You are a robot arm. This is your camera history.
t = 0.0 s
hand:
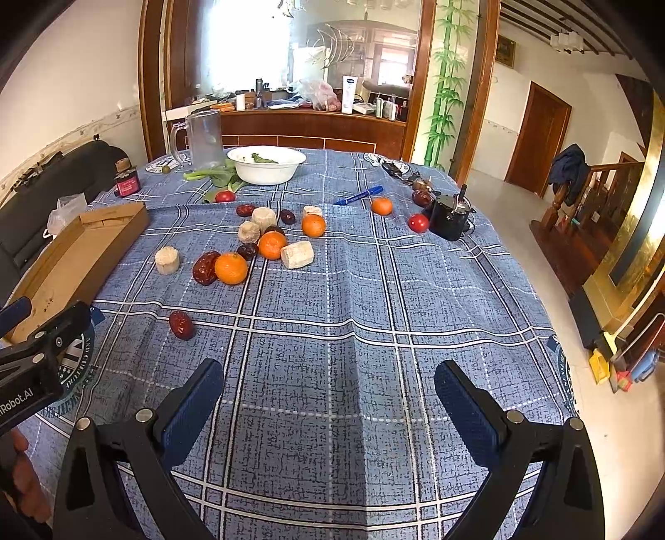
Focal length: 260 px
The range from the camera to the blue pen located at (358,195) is 0.426 m.
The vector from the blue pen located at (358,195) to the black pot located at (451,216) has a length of 0.168 m.
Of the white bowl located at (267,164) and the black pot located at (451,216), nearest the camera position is the black pot.
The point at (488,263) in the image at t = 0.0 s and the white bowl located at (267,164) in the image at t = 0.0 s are 0.380 m apart.
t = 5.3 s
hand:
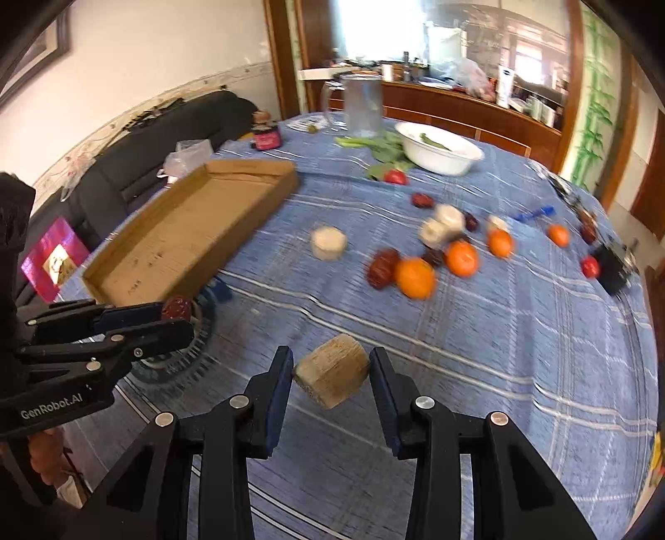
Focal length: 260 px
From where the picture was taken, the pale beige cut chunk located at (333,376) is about 0.106 m away.
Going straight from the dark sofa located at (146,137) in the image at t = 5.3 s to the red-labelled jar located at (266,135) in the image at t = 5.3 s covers 0.894 m.
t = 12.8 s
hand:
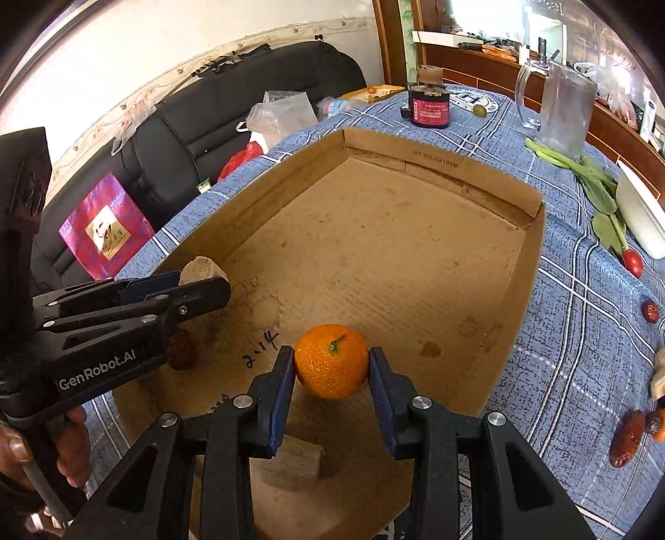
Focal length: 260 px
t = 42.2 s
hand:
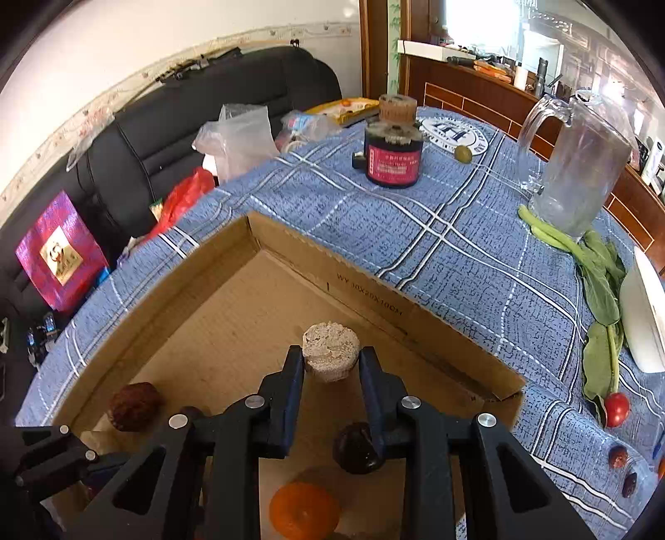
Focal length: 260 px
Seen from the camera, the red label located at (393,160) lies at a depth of 0.207 m.
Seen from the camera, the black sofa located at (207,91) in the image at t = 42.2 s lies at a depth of 0.634 m.
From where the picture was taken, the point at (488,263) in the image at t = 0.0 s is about 0.309 m away.
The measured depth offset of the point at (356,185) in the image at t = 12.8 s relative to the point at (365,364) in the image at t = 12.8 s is 0.113 m.
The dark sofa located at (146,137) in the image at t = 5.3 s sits 0.808 m from the camera.
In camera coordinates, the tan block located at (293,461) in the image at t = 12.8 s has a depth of 0.092 m.
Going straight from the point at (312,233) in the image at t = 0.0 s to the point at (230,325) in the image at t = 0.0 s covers 0.162 m.
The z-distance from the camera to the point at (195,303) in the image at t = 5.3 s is 0.234 m.
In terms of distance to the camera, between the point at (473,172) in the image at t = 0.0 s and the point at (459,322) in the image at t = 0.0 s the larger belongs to the point at (473,172) in the image at t = 0.0 s.
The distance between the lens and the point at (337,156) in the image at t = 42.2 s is 0.255 m.
